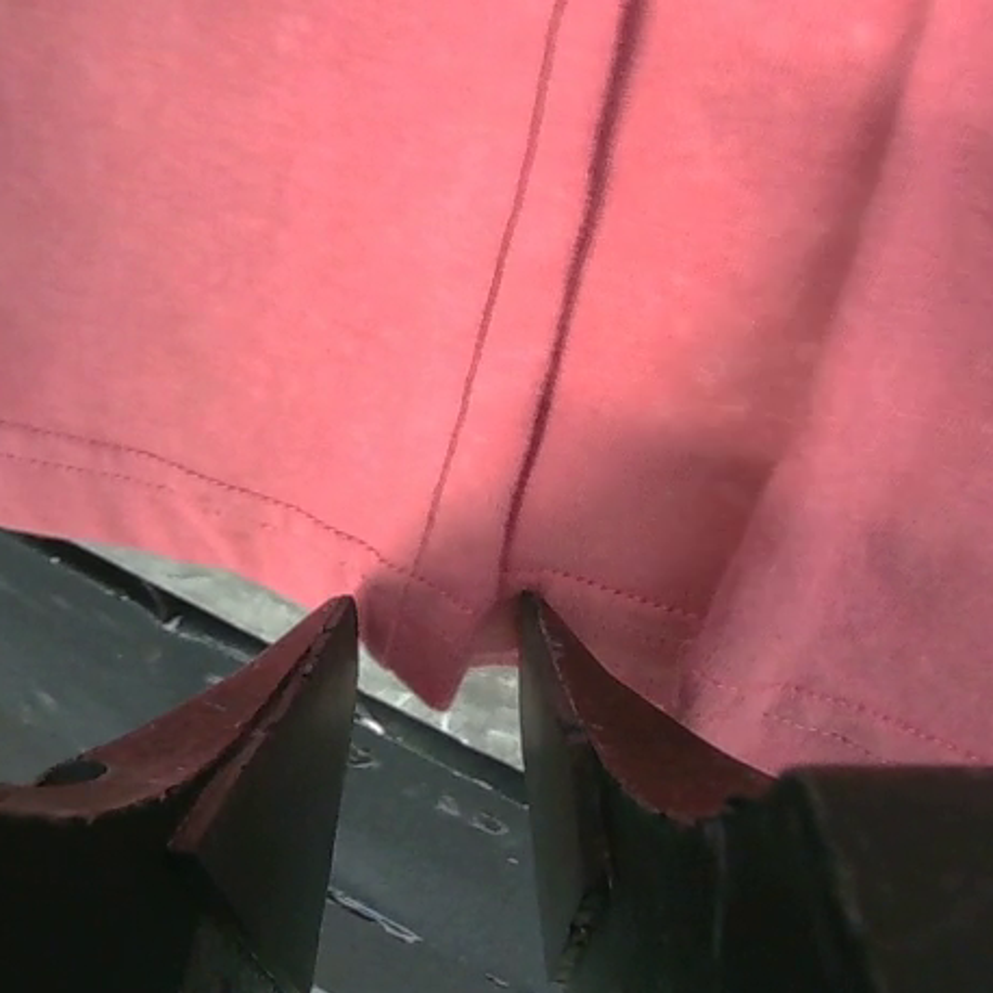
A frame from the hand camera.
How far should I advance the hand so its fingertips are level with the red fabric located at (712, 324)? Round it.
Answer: 1 cm
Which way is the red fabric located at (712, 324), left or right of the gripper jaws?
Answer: Right
